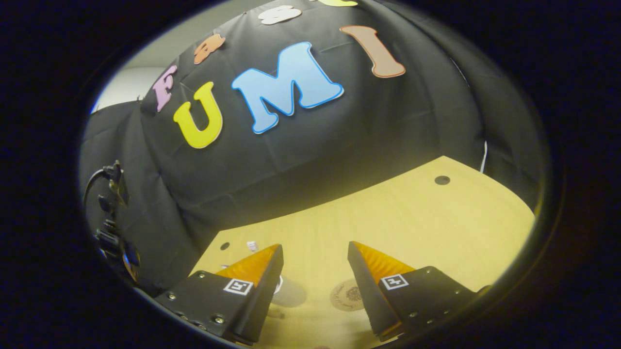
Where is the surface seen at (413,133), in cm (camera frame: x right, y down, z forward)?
(35.4, -21.1, 41.4)

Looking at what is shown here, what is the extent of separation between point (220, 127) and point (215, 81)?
9.10 inches

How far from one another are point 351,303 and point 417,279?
8.16 inches

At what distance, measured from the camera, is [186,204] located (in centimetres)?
71.2

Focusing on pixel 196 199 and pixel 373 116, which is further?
pixel 196 199

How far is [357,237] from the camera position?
1.150 feet

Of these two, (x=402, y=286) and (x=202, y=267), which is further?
(x=202, y=267)

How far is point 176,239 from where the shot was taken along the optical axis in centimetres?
64.1

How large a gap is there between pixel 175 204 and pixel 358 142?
989mm

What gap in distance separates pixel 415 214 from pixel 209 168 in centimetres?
76.1

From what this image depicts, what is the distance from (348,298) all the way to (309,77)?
620 mm

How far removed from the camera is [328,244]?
1.226 feet

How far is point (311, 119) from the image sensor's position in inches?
17.63

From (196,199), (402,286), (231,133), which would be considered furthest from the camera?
(196,199)

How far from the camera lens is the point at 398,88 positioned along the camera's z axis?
344 millimetres

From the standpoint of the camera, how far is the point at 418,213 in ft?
1.02

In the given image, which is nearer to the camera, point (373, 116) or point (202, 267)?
point (373, 116)

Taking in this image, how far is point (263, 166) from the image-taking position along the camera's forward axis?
562mm

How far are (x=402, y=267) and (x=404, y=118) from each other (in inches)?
20.00

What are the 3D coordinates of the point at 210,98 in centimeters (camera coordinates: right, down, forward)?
(-37.8, -41.2, 44.9)

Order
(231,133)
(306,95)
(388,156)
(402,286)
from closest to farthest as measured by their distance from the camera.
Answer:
(402,286)
(306,95)
(388,156)
(231,133)

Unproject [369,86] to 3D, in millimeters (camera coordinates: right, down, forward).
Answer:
(189, -351, 356)

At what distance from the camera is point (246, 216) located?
69.3 centimetres
